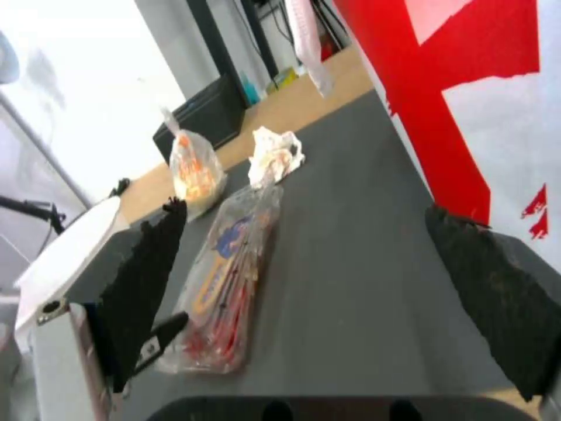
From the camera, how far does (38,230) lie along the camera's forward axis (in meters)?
1.118

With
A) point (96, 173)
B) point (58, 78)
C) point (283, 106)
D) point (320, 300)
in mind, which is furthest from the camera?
point (96, 173)

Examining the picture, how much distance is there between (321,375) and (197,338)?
4.97 inches

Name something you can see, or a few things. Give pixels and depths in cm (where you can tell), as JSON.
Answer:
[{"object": "black box", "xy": [204, 117], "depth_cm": 68.9}, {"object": "clear clamshell", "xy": [228, 280]}, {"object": "takeout bag", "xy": [456, 88], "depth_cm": 14.1}, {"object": "knotted bag", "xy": [193, 170], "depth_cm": 49.6}, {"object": "crumpled tissue", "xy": [273, 154], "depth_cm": 45.9}]

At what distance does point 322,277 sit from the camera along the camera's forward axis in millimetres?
297

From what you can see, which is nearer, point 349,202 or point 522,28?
point 522,28

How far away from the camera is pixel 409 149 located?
21.1 centimetres

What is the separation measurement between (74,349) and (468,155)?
0.587ft

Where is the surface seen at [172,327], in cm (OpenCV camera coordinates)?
(-10.3, 8.3, 26.7)

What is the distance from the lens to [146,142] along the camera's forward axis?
942mm

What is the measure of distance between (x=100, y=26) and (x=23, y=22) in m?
0.223

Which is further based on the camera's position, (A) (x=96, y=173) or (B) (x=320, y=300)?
(A) (x=96, y=173)

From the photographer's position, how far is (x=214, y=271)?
0.331 metres

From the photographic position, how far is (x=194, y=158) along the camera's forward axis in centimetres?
50.2

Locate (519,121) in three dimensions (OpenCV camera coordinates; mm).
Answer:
(106, -30, 126)

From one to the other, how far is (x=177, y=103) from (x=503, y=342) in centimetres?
92.1

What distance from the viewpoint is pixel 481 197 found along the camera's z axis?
0.522 feet

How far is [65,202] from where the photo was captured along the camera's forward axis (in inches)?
40.88
